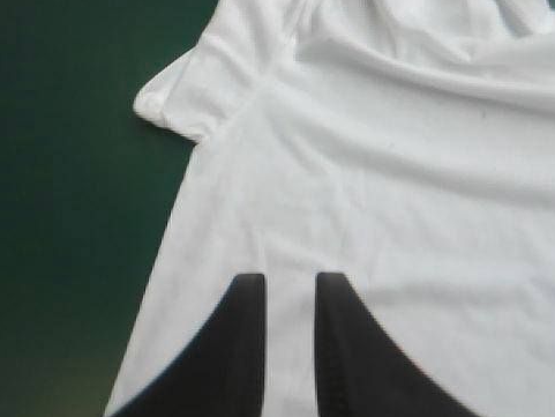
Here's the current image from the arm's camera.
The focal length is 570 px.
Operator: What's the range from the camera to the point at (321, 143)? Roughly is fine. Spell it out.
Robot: Four hundred thirty-five millimetres.
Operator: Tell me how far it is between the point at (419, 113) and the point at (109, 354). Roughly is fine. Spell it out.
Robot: Two hundred eighty-five millimetres.
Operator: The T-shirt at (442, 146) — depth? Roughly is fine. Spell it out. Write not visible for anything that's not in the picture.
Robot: Four hundred twenty-six millimetres.
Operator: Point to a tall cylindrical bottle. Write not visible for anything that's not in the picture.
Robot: not visible
